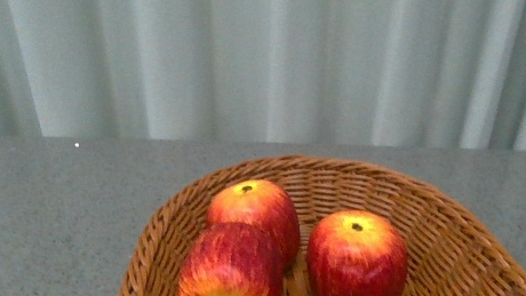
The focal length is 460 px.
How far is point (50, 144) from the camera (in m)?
0.615
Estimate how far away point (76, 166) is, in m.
0.554
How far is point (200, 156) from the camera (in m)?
0.589
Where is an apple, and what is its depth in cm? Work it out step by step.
Position in the image: (357, 260)
Edge pixels: (308, 265), (407, 265)
Size in pixels = 407 − 308 = 99 px
Physical size ≈ 6.5 cm
Distance = focal length × physical size / size in pixels = 460 × 6.5 / 99 = 30.2 cm
